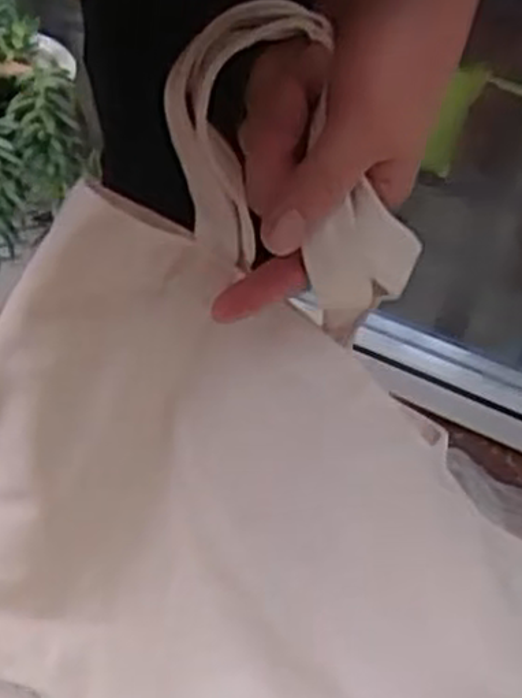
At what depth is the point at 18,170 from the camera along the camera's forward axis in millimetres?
807

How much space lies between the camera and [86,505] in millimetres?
460

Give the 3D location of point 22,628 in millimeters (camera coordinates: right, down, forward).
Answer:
(-121, 141, 466)

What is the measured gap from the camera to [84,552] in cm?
46.7

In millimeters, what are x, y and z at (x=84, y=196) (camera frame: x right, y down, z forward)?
(-77, -65, 421)

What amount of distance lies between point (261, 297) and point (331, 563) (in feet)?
0.455

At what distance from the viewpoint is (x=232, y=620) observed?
48.9 cm

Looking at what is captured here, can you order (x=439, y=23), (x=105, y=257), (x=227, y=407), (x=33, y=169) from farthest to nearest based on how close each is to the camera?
(x=33, y=169)
(x=227, y=407)
(x=105, y=257)
(x=439, y=23)

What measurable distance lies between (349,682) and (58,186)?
1.724ft

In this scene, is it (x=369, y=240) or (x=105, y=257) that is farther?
(x=105, y=257)

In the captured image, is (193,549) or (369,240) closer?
(369,240)

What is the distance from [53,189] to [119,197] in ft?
1.346

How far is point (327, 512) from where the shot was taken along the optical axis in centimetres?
46.1

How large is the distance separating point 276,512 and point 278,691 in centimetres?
9.4

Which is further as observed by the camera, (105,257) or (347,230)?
(105,257)

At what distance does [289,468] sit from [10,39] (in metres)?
0.587

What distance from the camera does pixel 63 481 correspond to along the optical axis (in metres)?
0.449

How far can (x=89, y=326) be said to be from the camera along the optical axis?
43.2 centimetres

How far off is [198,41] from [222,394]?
0.162m

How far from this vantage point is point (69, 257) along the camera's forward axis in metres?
0.422

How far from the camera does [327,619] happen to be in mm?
447

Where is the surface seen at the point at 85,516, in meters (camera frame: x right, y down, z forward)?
(-0.087, 0.082, 0.461)

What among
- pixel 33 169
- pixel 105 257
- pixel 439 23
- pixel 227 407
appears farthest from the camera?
pixel 33 169
